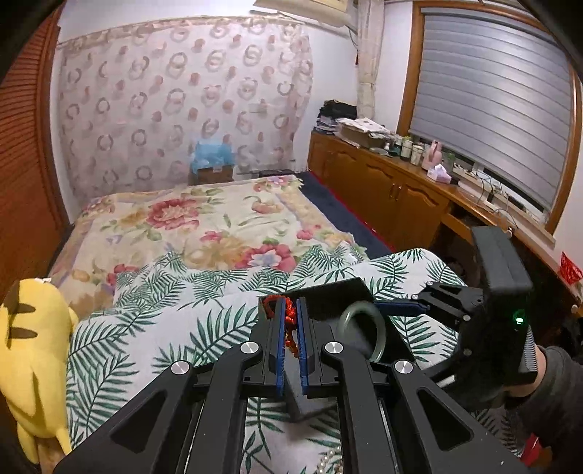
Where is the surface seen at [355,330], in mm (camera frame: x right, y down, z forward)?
(80, 103, 258)

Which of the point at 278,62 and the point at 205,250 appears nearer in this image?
the point at 205,250

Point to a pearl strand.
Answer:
[327,458]

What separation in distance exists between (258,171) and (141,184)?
1107 millimetres

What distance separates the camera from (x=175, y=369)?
60mm

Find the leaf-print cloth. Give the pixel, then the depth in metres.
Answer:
(153,321), 0.233 metres

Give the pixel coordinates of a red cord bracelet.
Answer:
(289, 310)

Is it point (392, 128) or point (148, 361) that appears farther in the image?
point (392, 128)

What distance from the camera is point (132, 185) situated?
5.024ft

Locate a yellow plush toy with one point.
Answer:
[32,346]

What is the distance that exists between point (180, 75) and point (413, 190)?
1.930 metres

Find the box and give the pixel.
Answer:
(335, 291)

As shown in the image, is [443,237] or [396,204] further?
[396,204]

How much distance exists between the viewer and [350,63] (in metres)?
1.660

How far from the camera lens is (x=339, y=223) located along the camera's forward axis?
1.047 m

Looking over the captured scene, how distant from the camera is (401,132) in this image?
1588mm

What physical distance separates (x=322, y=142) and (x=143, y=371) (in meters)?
2.162

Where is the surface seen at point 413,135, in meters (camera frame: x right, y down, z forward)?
(1.069, -0.984, 1.565)

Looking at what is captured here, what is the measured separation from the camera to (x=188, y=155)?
166.9cm

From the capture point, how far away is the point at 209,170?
163.3 centimetres

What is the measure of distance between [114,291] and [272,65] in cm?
198.9

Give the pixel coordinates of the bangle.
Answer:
[379, 339]

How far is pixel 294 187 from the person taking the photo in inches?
52.01
